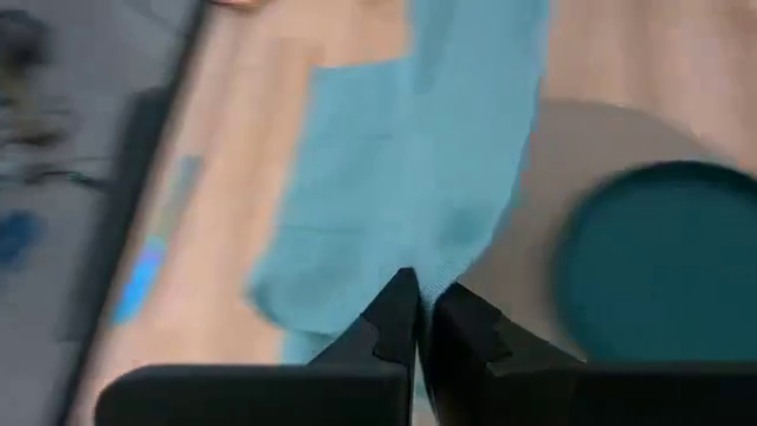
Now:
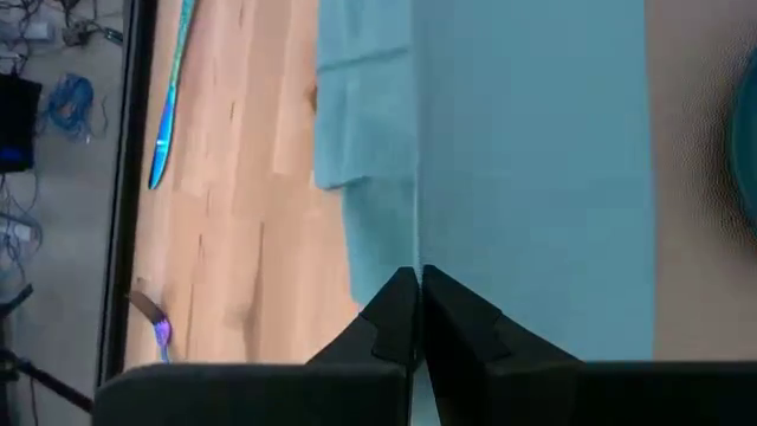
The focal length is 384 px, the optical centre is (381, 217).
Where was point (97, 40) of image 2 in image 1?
[57, 177]
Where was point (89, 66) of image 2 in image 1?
[41, 200]
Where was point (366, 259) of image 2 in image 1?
hidden
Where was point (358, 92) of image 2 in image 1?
[317, 247]
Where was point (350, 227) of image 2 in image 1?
[306, 354]
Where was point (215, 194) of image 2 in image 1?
[185, 327]
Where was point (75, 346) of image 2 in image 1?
out of view
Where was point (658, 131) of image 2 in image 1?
[521, 280]
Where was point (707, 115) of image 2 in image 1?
[548, 270]
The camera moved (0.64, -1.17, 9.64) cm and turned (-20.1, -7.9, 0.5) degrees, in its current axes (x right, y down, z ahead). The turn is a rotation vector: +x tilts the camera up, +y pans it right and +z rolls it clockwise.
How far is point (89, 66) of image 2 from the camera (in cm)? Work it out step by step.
In image 1: (41, 200)
Lens distortion: small
Corrected for the turn = (41, 200) rotated by (20.1, 7.9, -0.5) degrees = (105, 69)
Disparity in x = 105 − 89 = 16 px
Pixels from centre = 105 − 381 = -276 px
Depth = (focal length × move right − pixels from centre × move ahead) ÷ disparity = (384 × 0.64 − (-276) × 9.64) ÷ 16 = (245.76 − (-2660.64)) ÷ 16 = 2906.4 ÷ 16 = 181.7 cm
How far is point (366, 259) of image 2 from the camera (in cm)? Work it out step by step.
In image 1: hidden, so can't triangulate
Depth ≈ 31.2 cm
